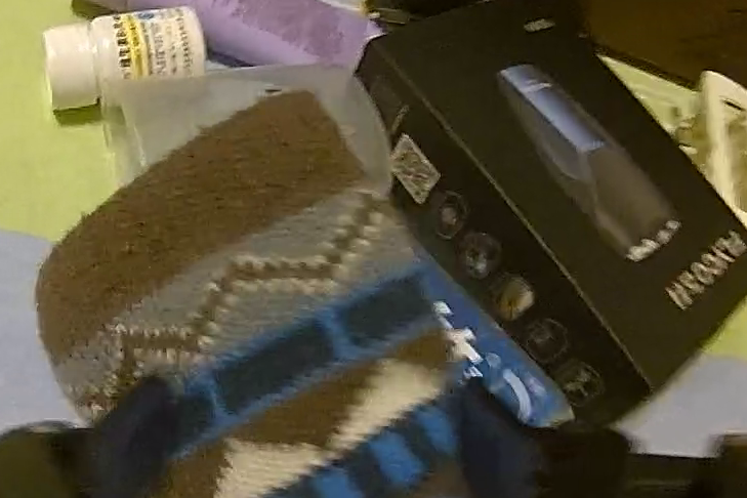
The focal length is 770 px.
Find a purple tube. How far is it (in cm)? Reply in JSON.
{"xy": [259, 22], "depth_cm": 22.3}
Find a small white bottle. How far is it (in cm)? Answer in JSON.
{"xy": [134, 45], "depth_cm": 19.6}
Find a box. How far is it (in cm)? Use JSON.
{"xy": [538, 179], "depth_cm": 18.9}
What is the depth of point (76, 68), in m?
0.193
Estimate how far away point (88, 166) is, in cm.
20.2
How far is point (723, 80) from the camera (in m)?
0.259
